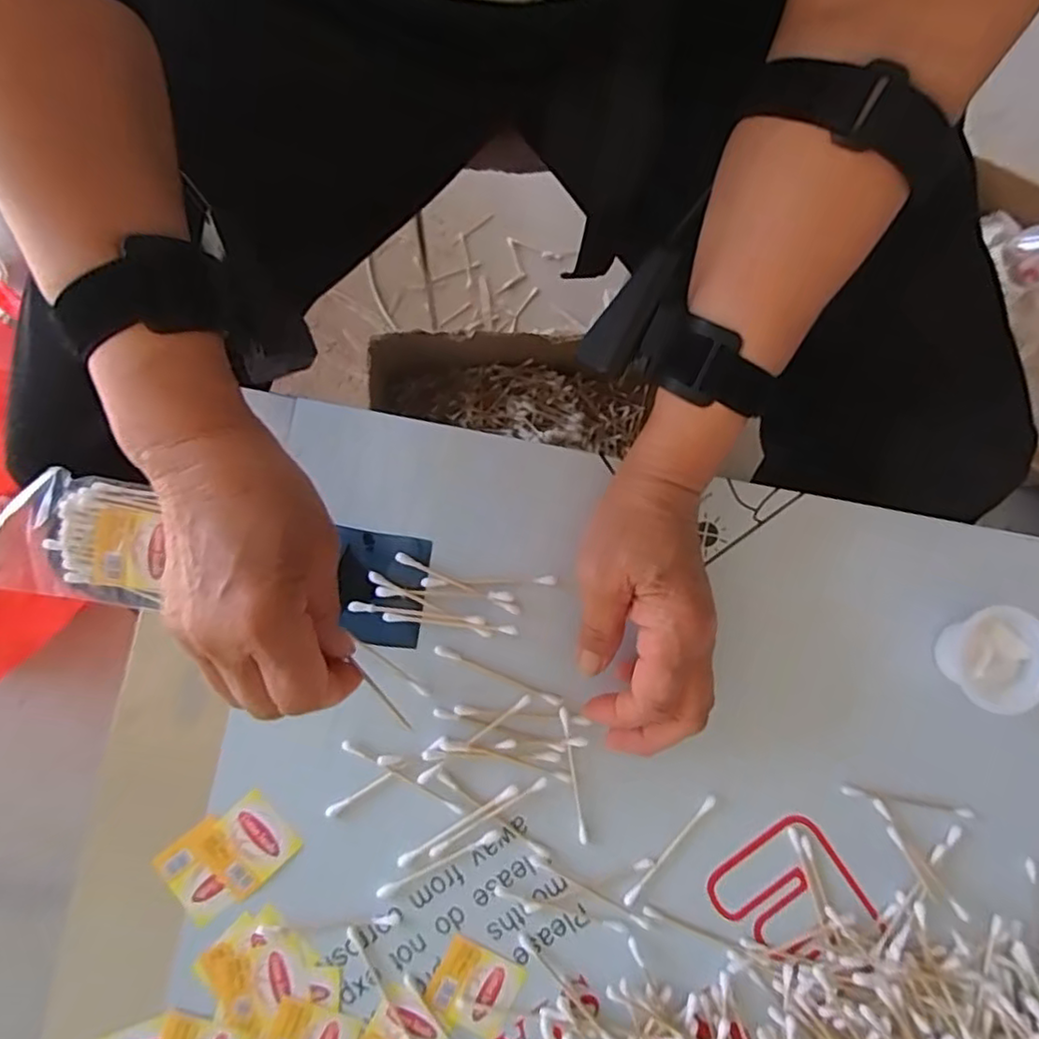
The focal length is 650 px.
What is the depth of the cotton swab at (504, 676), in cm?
34.7
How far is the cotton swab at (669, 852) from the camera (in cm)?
34.5
